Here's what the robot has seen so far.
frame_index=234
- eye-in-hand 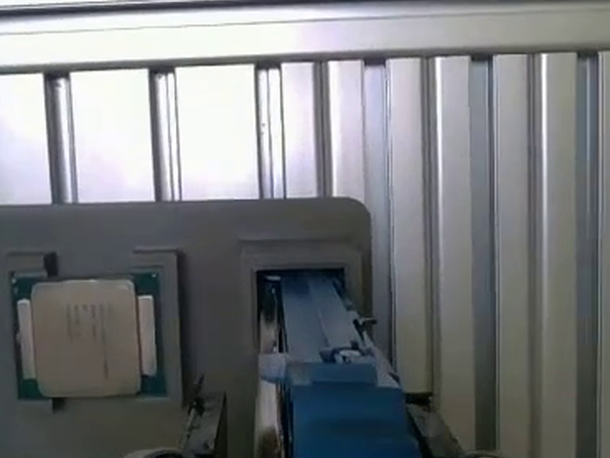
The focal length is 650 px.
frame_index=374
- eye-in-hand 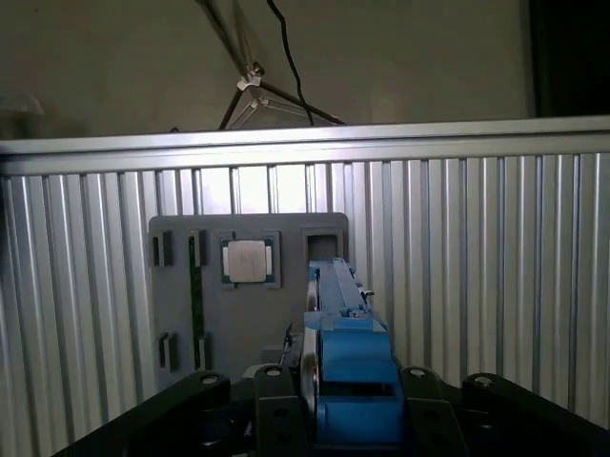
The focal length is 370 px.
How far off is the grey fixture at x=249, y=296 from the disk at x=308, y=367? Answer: 29.2 cm
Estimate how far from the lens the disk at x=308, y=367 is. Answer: 10.6 cm
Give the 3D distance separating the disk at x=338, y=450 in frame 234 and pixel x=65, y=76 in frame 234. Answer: 19.0 cm
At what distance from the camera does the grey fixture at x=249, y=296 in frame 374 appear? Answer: 39.0 cm
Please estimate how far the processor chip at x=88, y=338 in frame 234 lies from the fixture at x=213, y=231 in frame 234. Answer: 5.8 cm
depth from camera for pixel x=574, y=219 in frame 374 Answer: 39.4 cm
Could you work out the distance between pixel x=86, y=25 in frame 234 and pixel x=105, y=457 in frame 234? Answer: 16.3 cm
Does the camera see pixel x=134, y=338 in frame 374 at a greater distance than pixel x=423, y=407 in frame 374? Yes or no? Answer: yes
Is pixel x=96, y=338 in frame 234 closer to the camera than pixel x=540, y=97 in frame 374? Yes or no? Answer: yes
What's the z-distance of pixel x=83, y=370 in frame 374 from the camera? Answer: 40.5 cm
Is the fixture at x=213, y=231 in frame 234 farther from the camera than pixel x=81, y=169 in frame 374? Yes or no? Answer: no
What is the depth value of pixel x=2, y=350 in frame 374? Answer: 40.3 cm
